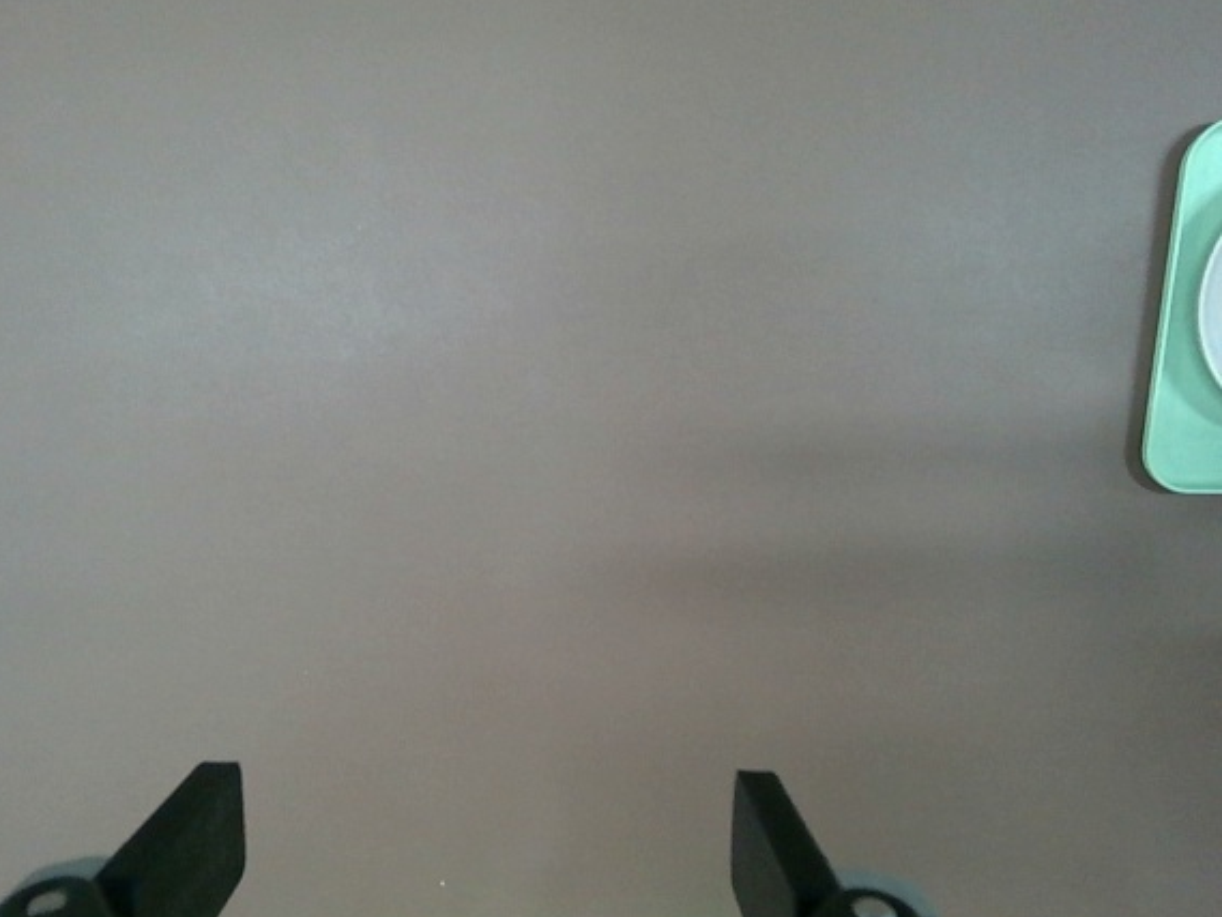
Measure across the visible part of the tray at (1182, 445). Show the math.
Real span ≈ 23.7 cm
Edges: (1182, 164), (1182, 492)
Apparent span = 492 − 164 = 328 px
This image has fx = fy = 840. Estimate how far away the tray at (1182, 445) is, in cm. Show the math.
Depth = focal length × real span ÷ apparent span = 840 × 23.7 ÷ 328 = 60.7 cm
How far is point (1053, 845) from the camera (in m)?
0.674
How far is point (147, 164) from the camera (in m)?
0.616
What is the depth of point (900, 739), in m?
0.665
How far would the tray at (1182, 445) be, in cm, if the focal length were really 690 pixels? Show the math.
Depth = focal length × real span ÷ apparent span = 690 × 23.7 ÷ 328 = 49.9 cm
